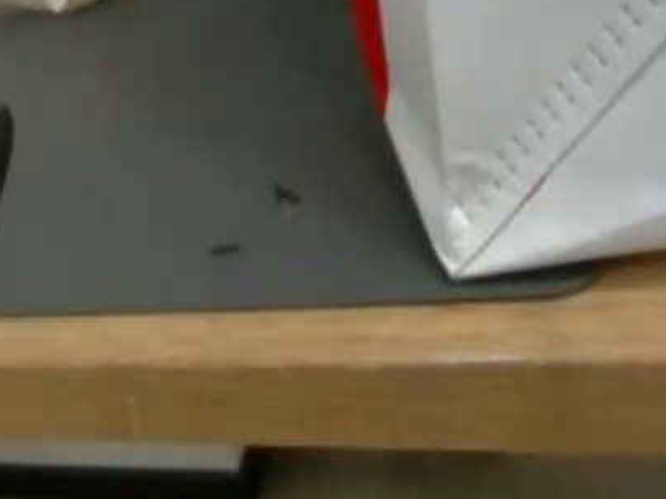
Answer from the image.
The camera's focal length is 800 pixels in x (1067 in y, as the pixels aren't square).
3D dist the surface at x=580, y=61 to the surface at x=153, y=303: 133 mm.
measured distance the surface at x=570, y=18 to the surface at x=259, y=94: 163 mm.
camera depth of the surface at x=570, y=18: 188 mm.
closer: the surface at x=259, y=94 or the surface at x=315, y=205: The surface at x=315, y=205.
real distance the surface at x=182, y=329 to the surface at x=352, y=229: 57 mm.
